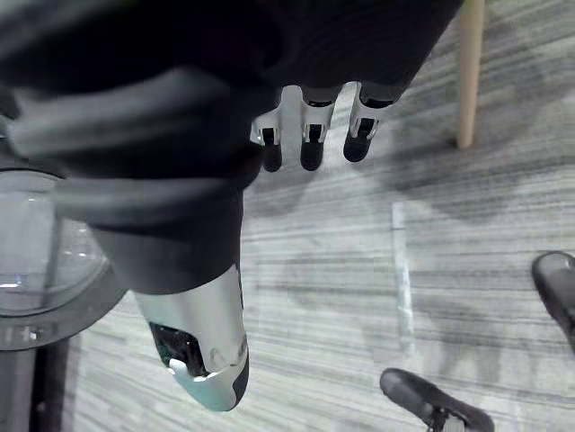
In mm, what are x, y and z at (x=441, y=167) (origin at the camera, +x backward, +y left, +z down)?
(-547, -326, -117)

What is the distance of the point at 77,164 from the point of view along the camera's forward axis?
0.049 m

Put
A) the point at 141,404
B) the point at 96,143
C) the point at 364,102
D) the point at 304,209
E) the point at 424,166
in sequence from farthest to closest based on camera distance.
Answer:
the point at 141,404
the point at 304,209
the point at 424,166
the point at 364,102
the point at 96,143

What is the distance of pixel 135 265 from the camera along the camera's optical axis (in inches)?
2.30

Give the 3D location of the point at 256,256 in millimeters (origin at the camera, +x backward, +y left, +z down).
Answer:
(-776, 68, 90)

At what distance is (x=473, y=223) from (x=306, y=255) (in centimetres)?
35.3

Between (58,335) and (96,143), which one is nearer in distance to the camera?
(96,143)

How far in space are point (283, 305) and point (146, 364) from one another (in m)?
0.628

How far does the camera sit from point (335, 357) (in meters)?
0.614

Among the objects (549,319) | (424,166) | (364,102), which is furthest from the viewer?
(424,166)

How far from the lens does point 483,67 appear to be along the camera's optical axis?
529 millimetres

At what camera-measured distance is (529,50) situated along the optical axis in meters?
0.491

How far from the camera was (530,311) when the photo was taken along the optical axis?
44.8 centimetres

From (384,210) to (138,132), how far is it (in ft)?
2.000

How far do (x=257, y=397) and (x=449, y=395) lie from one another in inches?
17.77

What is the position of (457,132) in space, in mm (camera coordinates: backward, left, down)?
(-532, -349, -182)

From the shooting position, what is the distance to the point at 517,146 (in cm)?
48.6

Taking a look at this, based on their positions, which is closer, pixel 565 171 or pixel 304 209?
pixel 565 171

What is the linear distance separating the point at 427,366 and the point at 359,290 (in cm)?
18.6

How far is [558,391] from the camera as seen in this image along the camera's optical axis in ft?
1.362

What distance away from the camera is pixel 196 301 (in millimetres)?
61

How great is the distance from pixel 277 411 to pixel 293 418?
4.6cm

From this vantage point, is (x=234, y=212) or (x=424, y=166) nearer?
(x=234, y=212)
